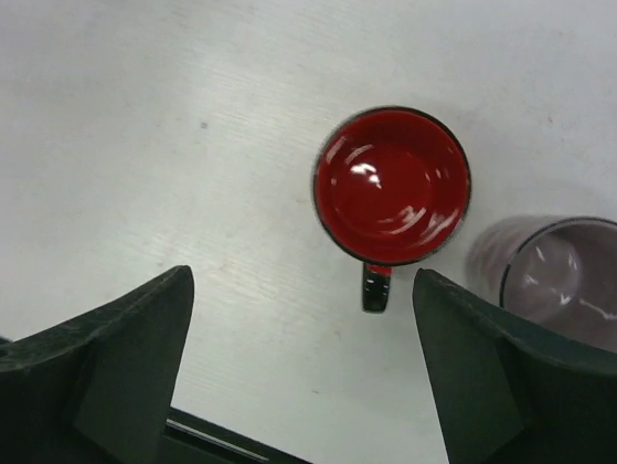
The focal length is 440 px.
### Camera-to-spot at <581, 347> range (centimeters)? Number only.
7.9

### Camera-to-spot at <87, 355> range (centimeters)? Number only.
7.8

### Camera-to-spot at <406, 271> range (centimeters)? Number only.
32.2

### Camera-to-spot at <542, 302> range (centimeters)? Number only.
30.2

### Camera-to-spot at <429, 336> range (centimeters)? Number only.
13.0

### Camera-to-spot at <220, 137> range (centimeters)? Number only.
32.6

